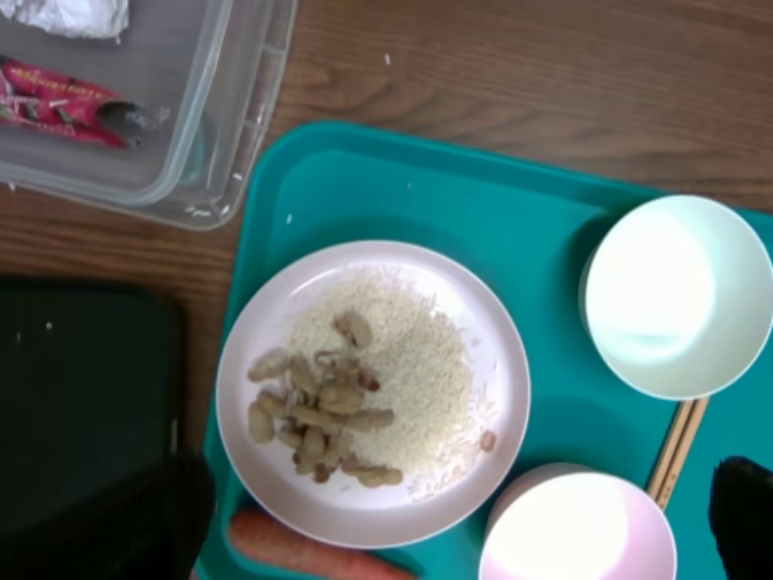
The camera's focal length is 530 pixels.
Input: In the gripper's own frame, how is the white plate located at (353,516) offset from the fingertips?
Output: 6.8cm to the left, 19.9cm down and 16.1cm forward.
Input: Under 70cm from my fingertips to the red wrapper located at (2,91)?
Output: Yes.
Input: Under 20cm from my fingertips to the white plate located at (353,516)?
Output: No.
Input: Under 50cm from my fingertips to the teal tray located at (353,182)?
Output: Yes.
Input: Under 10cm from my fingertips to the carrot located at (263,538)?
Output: No.
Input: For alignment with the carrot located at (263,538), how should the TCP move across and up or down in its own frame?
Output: 11.7cm to the left and 19.2cm down.
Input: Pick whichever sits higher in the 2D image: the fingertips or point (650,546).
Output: The fingertips.
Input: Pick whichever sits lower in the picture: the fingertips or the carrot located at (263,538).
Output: The carrot located at (263,538).
